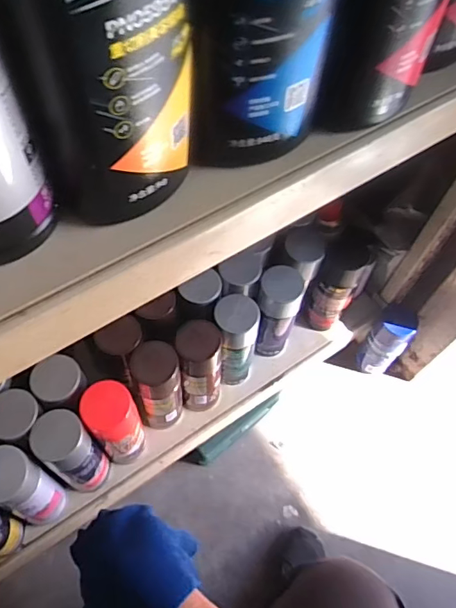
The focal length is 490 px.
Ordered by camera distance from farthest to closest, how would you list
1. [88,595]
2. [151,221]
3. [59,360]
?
[59,360] > [88,595] > [151,221]

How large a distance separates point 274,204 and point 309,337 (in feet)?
1.758

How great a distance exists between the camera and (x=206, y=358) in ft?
2.157

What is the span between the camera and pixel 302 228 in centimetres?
71.0

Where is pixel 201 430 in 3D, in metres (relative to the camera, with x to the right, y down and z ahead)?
(-0.044, 0.205, 0.809)

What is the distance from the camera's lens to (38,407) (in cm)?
60.3

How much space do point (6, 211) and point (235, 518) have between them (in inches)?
31.54

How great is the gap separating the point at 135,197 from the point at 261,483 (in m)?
0.736

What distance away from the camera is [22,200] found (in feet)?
0.890

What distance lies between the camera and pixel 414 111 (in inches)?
14.80

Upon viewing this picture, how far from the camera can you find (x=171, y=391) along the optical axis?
2.181 feet

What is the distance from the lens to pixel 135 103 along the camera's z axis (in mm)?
247

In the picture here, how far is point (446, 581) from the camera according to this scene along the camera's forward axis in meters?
0.870

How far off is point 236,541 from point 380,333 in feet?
1.480

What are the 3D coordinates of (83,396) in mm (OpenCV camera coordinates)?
(-178, 114, 607)

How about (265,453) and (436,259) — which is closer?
(436,259)

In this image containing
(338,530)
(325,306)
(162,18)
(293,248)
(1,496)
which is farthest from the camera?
(338,530)

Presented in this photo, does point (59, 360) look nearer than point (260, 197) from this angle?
No

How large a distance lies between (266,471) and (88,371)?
0.369 meters

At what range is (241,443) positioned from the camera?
0.915m

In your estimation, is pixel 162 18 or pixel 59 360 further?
pixel 59 360

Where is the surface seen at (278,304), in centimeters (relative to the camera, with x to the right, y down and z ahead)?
(7.2, 0.0, 70.9)

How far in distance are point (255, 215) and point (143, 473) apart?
0.546 meters
